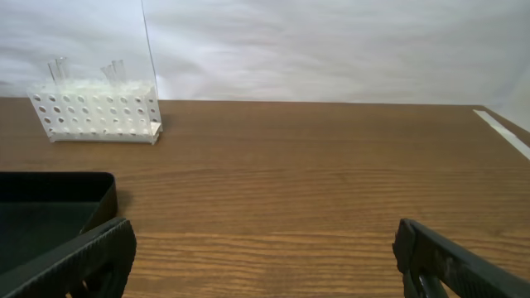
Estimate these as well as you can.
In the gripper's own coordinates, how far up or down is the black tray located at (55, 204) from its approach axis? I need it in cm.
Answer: You'd move 14.4 cm down.
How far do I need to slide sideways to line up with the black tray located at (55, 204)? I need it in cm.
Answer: Around 26.4 cm to the left.
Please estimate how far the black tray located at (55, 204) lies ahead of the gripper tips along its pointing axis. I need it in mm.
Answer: About 187 mm.
